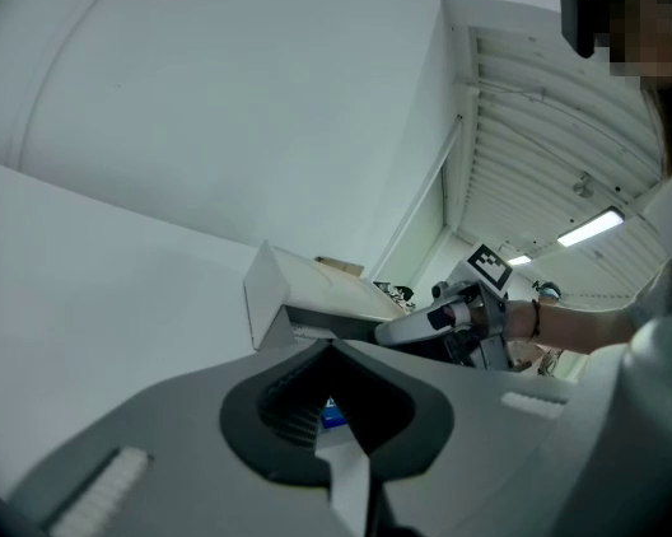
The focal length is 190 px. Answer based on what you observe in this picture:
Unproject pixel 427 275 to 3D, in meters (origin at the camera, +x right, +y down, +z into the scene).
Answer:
(2.348, 0.213, 4.739)

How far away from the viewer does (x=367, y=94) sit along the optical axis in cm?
57.5

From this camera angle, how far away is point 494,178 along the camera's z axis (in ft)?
7.008

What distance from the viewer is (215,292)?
0.771ft

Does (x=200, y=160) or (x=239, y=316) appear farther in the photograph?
(x=200, y=160)

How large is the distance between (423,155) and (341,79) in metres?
1.019

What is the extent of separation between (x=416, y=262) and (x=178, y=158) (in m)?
4.636

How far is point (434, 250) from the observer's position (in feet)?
15.504

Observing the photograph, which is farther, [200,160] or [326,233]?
[326,233]

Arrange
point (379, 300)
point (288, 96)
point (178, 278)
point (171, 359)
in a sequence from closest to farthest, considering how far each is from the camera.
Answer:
point (171, 359) → point (178, 278) → point (379, 300) → point (288, 96)

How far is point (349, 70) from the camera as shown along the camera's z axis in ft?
1.509

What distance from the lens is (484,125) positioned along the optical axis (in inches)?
56.22

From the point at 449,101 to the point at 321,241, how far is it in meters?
1.571

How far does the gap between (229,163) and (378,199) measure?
889 millimetres

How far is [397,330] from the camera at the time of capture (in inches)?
7.86

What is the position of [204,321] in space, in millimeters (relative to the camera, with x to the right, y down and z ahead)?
(-143, 61, 184)

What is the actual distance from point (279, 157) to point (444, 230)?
204.04 inches

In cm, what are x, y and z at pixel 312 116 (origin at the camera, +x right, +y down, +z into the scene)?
(-7.3, -48.5, 49.8)

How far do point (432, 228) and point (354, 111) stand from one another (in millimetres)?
3679

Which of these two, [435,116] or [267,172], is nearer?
[267,172]

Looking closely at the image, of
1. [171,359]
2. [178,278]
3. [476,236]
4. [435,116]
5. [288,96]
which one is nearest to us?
[171,359]

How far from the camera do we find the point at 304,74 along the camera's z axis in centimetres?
38.8

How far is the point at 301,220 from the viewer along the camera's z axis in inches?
29.38
